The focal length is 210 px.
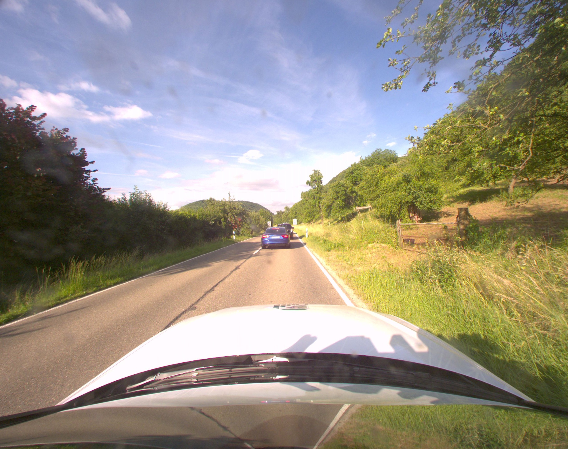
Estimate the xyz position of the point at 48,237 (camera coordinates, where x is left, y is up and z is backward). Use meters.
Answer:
(8.89, -0.52, -7.90)

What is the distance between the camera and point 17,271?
25.4 ft

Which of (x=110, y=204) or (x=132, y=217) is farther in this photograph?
(x=132, y=217)

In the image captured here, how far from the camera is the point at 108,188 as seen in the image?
8.38 m

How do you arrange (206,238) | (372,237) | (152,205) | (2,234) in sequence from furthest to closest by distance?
(206,238)
(152,205)
(372,237)
(2,234)

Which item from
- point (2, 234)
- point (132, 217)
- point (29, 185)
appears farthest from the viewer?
point (132, 217)

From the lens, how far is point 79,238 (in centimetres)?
779

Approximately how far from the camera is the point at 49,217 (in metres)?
7.91

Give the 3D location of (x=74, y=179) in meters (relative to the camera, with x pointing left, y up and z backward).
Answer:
(8.14, 1.65, -8.10)

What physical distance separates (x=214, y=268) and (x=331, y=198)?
25865mm

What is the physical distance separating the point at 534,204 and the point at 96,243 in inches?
1009

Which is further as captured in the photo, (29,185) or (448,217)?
(448,217)

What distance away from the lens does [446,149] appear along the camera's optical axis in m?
2.84

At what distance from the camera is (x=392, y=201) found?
1475cm

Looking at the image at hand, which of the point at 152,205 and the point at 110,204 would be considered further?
the point at 152,205

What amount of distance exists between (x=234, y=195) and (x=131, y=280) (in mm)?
29780

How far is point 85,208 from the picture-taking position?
26.0ft

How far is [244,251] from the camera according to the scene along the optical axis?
1248 centimetres

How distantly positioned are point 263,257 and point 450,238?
7.06 metres

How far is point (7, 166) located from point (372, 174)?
60.7 ft

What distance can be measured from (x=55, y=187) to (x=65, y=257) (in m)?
3.93

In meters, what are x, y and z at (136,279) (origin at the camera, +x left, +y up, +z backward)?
(4.70, -1.72, -6.59)

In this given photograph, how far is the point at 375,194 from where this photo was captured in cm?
1687
